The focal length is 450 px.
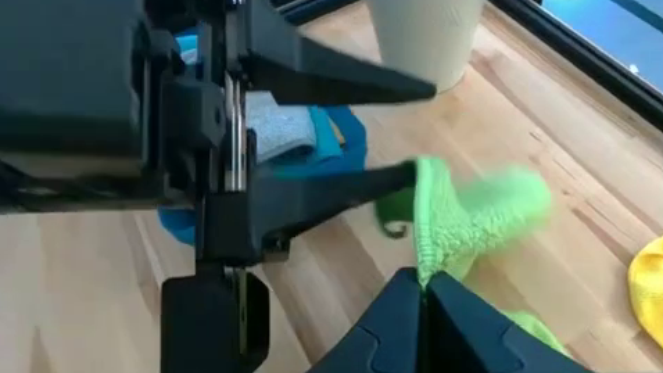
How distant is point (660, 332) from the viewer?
12.23 inches

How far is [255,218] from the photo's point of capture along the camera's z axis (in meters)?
0.164

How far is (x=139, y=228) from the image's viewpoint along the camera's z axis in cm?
44.8

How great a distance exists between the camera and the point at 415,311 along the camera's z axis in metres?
0.079

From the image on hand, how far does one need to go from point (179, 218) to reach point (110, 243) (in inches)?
4.46

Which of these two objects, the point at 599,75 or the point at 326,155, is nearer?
the point at 326,155

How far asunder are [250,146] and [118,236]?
0.316 m

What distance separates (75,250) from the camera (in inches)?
17.51

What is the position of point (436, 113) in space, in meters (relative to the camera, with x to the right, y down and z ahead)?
(0.113, -0.078, 0.477)

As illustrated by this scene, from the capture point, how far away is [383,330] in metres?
0.071

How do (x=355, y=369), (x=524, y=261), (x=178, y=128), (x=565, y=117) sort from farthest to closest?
(x=565, y=117), (x=524, y=261), (x=178, y=128), (x=355, y=369)

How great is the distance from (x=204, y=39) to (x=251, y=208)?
64 millimetres

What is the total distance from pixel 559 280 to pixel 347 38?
37.9cm

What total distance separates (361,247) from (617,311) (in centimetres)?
21.6

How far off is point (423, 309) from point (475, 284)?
30.2cm

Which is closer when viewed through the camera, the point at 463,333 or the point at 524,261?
the point at 463,333

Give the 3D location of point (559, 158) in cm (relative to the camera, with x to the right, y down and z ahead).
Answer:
(22.3, -2.7, 42.0)

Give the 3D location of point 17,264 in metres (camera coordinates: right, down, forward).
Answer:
(-0.291, 0.073, 0.447)

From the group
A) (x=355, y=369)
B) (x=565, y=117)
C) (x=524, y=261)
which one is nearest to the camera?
(x=355, y=369)

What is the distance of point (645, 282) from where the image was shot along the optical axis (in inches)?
12.72

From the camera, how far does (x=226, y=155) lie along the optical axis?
0.565 ft

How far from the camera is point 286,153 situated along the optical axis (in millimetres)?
406

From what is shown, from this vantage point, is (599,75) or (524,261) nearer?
(524,261)
